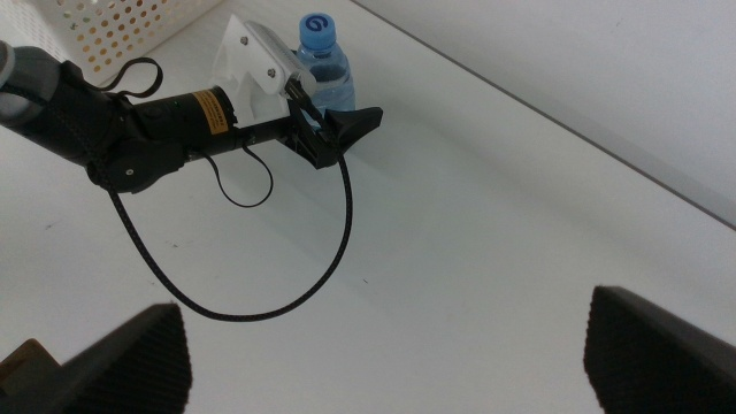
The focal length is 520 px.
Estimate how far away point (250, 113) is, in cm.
42.9
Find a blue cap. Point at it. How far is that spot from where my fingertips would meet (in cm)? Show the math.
Where the fingertips would meet: pixel (392, 350), depth ≈ 11.9 cm
Blue cap: pixel (317, 36), depth ≈ 44.0 cm
Ahead = object depth - fingertip depth = 44.0 - 11.9 = 32.1 cm
Right of the fingertips ≈ -4.3 cm
Down from the fingertips ≈ -17.9 cm
Straight-line distance = sqrt(ahead^2 + right^2 + down^2) = sqrt(32.1^2 + (-4.3)^2 + (-17.9)^2) = 37.0 cm
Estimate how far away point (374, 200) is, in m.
0.55
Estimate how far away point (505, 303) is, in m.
0.50
